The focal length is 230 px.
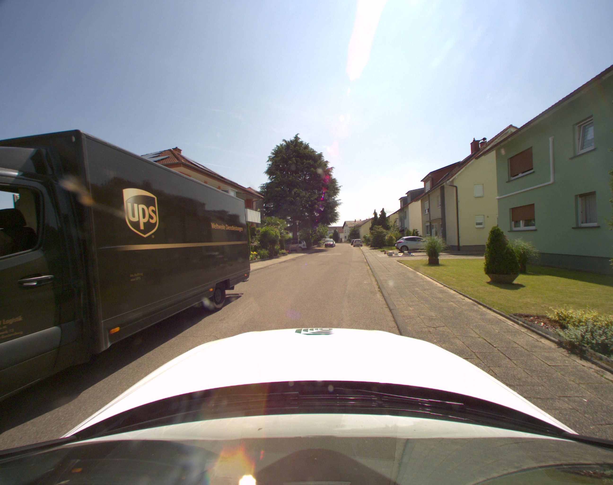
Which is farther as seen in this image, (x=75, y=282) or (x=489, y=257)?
(x=489, y=257)

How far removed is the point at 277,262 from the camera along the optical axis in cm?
1785

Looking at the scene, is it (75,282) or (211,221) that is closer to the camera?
(75,282)

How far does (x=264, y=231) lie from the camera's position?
20.2 m

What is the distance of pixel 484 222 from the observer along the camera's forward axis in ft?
65.8

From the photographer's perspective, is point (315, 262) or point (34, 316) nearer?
point (34, 316)

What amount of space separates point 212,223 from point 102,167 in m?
2.37

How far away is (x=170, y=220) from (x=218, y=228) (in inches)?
62.2

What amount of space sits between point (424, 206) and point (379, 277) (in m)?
24.5

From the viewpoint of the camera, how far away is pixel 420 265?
11286 millimetres

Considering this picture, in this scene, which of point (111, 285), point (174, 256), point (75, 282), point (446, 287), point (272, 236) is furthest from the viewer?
point (272, 236)

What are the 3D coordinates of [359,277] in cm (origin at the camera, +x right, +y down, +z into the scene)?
(199, 145, 938)

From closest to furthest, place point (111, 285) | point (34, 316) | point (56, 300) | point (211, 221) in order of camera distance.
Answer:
point (34, 316), point (56, 300), point (111, 285), point (211, 221)

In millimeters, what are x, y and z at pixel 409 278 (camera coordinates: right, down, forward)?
(3541, 1327, 8251)

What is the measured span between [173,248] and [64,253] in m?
1.47

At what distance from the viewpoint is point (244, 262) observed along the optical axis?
6.71 metres

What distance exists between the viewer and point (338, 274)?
33.9ft

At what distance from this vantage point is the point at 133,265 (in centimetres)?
296

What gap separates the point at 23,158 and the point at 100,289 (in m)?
1.85

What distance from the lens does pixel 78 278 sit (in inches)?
96.1

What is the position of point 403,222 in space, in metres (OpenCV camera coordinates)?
(16.71, -3.20, 41.19)

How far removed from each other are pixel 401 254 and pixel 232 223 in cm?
1686

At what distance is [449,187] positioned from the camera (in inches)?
850
